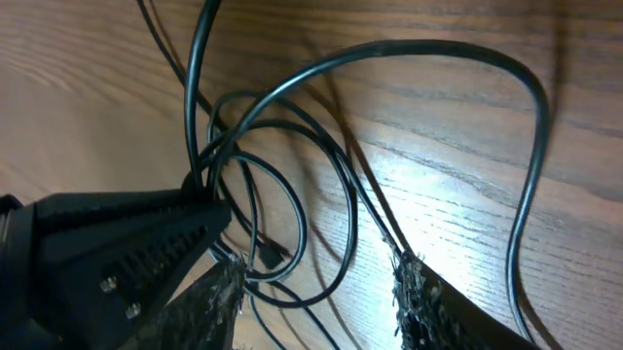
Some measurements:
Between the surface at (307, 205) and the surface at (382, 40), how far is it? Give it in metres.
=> 0.120 m
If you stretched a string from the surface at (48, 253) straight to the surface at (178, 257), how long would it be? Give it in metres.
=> 0.054 m
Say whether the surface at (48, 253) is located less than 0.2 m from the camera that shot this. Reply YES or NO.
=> YES
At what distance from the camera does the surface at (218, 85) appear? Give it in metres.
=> 0.235 m
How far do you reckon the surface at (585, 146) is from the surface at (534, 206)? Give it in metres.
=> 0.034 m
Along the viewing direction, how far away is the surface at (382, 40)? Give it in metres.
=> 0.163 m
